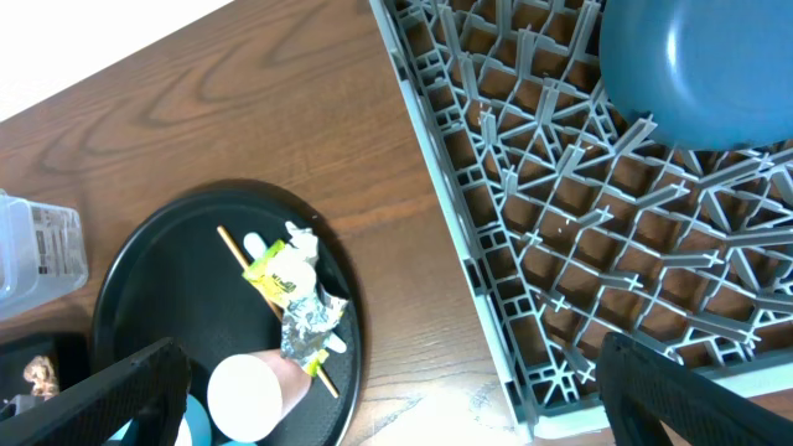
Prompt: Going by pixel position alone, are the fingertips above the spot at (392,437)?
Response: yes

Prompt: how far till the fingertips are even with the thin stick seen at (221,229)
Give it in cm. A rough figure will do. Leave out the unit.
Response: 36

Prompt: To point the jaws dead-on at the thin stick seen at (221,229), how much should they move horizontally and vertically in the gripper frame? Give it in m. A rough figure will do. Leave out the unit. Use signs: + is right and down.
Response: (-0.21, 0.14)

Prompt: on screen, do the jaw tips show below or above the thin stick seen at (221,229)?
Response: below

